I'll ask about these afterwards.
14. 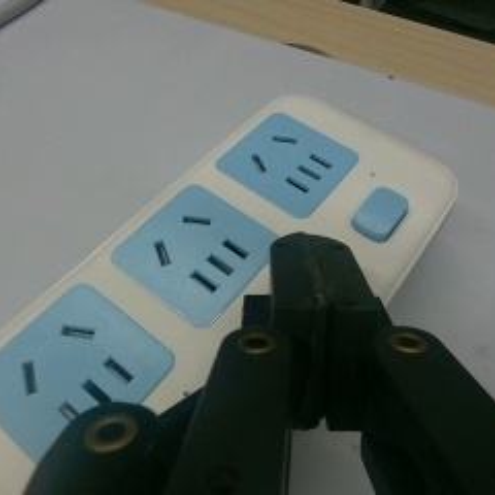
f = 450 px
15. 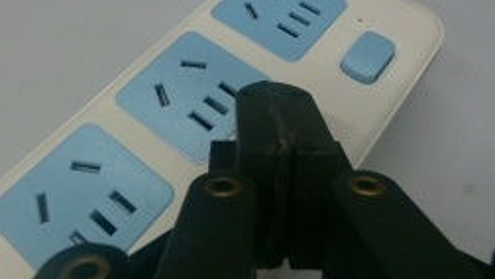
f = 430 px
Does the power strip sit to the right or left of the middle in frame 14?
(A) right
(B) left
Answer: A
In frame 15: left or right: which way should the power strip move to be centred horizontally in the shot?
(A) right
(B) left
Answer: A
